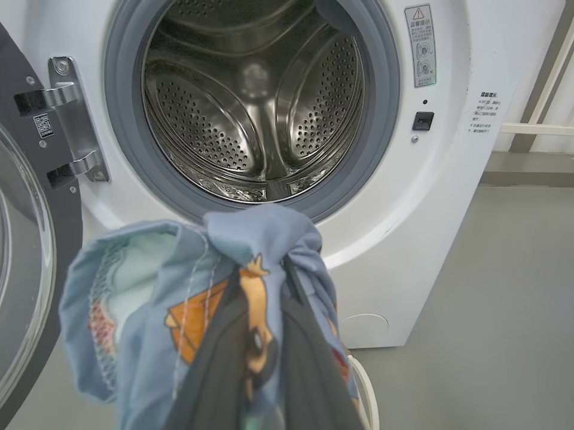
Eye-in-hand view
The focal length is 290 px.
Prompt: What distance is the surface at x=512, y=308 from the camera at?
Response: 66.7 cm

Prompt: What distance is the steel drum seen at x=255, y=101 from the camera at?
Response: 60.5 cm

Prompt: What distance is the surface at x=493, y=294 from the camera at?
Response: 69.9 cm

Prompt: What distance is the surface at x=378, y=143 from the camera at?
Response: 34.8 cm

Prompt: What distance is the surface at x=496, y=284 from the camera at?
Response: 72.5 cm

